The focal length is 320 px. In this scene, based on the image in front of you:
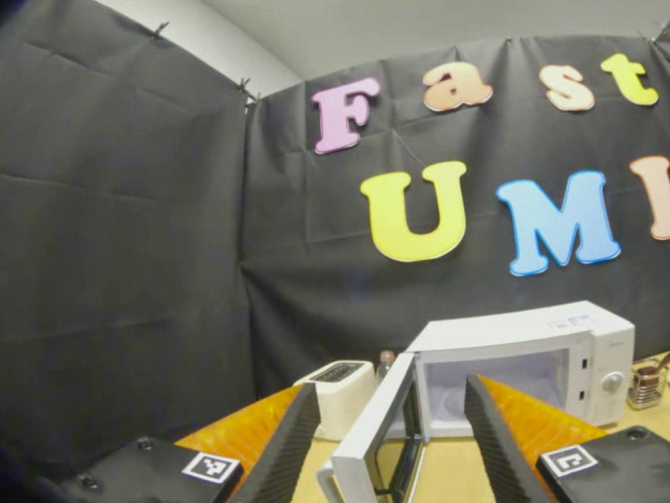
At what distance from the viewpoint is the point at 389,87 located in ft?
3.616

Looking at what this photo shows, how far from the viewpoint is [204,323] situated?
975mm

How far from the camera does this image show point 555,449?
0.062 metres

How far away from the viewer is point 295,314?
3.567ft

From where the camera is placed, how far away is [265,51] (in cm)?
229.6

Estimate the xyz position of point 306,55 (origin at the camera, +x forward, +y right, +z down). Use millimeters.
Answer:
(2413, -348, -2043)

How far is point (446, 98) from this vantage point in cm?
98.2

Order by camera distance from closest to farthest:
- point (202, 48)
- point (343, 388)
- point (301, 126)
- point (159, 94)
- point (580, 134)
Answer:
1. point (343, 388)
2. point (580, 134)
3. point (159, 94)
4. point (301, 126)
5. point (202, 48)

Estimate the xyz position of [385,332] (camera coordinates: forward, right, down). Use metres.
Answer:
(0.956, 0.151, 0.291)

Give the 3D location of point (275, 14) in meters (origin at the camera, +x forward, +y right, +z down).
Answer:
(1.866, -0.608, -2.159)

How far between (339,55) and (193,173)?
224.1 cm

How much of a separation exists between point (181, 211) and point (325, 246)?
521 millimetres

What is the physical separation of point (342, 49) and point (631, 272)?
9.382ft

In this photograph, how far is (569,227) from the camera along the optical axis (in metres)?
0.742

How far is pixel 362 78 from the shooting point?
3.839 ft

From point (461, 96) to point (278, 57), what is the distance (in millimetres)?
2329

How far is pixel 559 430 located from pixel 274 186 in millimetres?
1246

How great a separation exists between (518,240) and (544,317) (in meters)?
0.326

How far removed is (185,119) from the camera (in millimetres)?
1042

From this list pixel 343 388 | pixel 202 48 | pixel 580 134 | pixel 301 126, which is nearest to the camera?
pixel 343 388

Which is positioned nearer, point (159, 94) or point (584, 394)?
point (584, 394)

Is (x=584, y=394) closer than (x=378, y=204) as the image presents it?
Yes

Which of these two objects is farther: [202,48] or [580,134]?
[202,48]
